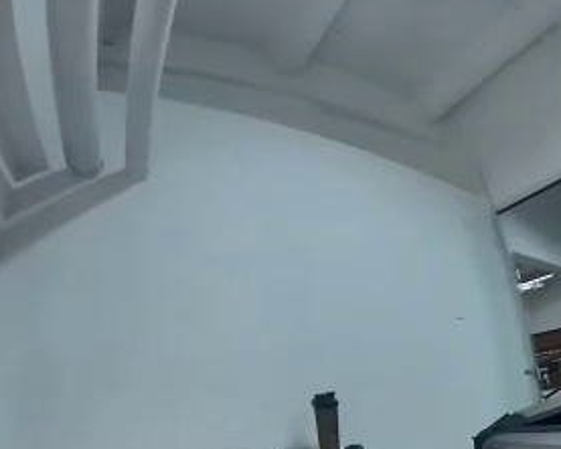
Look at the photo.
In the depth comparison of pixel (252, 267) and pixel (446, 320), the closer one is pixel (252, 267).
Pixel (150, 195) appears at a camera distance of 4.3 ft.
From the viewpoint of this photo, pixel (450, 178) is 8.4 ft away.
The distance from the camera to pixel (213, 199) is 4.7 ft.
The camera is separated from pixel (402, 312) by 5.1 ft.
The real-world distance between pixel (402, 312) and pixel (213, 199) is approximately 3.8 ft.
